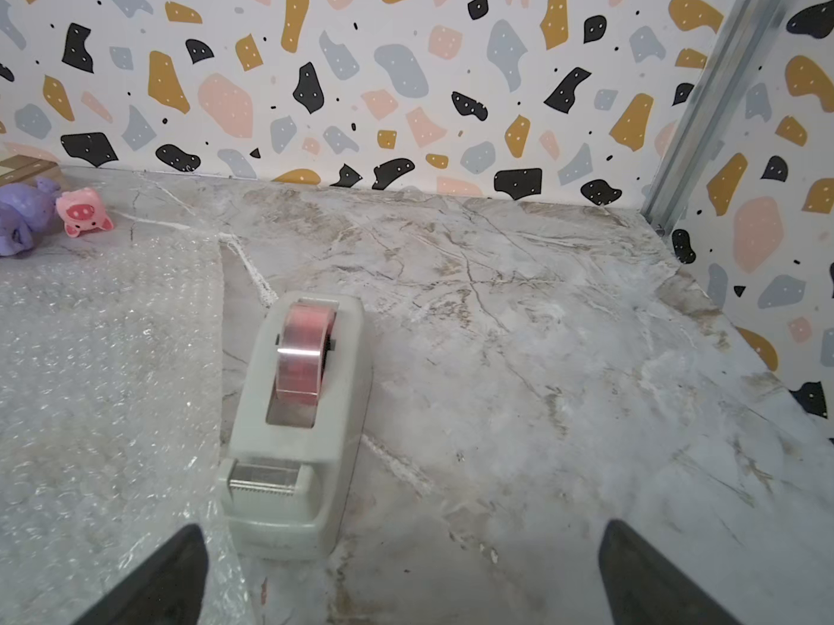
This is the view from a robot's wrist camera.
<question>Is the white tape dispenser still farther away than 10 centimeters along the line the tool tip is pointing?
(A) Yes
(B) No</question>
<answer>B</answer>
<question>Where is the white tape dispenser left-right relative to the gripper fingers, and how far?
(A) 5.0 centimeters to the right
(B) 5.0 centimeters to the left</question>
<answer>B</answer>
